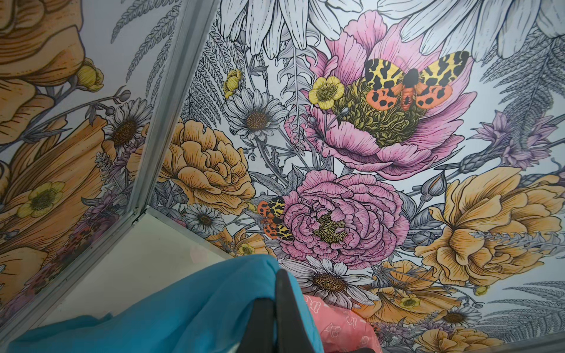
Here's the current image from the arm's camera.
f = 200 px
hey which is further back, the spot at (355, 231) or the spot at (416, 177) Answer: spot at (355, 231)
What's the z-distance of the spot at (56, 43) from the camera? (Unit: meters) Just the number. Answer: 0.189
From the camera, how far is the spot at (305, 260)? (Unit: meters) Just the number. Answer: 0.630
how far away is the spot at (463, 211) from the camera in this shot
(Unit: meters) Just the number. Answer: 0.449
The spot at (124, 100) vs the spot at (390, 335), which is nearer the lens? Answer: spot at (124, 100)
